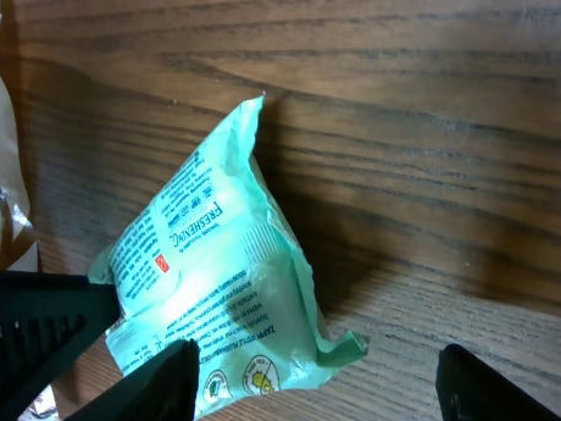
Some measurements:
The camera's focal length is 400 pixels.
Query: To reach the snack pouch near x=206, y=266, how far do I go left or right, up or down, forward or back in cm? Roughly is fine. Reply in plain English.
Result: The TCP reaches the snack pouch near x=206, y=266 after a tool-frame translation of 3 centimetres left, 1 centimetre up and 3 centimetres forward.
